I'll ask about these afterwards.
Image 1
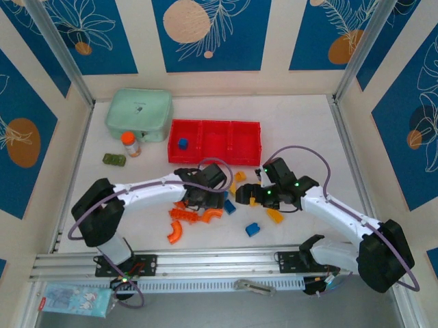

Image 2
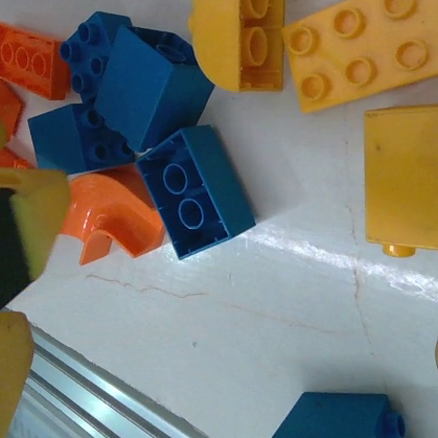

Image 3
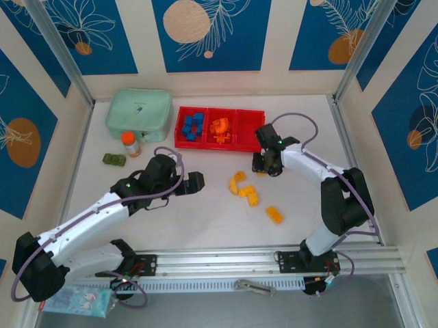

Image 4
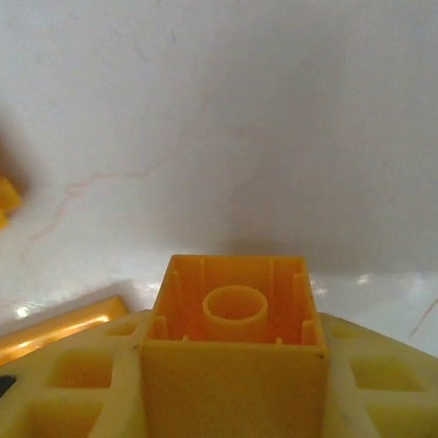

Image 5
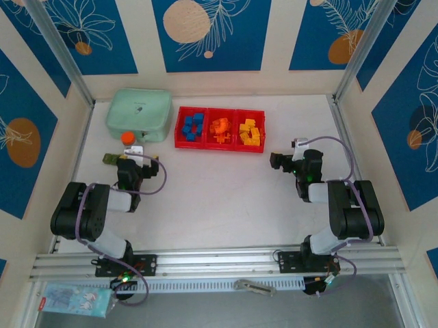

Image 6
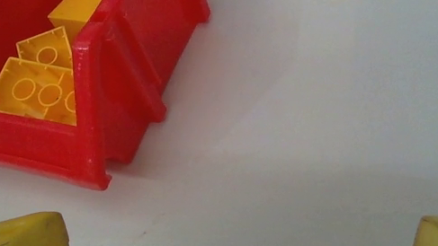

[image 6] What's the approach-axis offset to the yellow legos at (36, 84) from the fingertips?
That'd be 11.0 cm.
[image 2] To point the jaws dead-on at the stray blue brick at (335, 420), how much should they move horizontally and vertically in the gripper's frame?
I'd say 3.9 cm to the right and 7.6 cm down.
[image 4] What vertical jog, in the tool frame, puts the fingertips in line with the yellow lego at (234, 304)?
You need 0.9 cm up.
